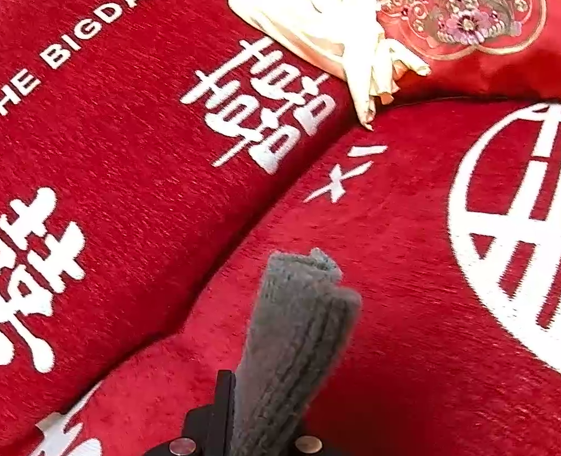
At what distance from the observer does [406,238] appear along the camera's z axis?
223mm

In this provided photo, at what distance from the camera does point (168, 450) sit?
0.204 feet

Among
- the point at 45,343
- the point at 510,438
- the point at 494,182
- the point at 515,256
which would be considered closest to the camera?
the point at 510,438

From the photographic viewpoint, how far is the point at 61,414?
0.932 feet

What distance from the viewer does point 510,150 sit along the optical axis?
225 millimetres

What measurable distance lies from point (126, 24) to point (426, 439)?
488 millimetres

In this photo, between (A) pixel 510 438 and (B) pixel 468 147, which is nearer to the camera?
(A) pixel 510 438

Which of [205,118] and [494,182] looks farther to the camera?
[205,118]

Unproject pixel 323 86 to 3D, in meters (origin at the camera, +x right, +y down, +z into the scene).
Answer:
(0.056, -0.179, 0.396)

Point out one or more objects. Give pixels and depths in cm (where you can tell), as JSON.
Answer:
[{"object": "cushion", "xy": [496, 13]}, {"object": "cloth", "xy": [320, 25], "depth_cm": 36.4}]

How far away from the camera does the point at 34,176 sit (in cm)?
29.3

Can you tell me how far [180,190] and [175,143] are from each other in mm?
52

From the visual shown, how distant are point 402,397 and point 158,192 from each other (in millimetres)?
281

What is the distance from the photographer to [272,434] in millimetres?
58

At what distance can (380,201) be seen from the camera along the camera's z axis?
0.895 feet

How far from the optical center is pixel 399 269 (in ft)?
0.673

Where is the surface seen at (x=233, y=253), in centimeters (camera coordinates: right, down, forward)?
(-5.1, 2.8, 36.9)

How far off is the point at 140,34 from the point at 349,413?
43.6 centimetres
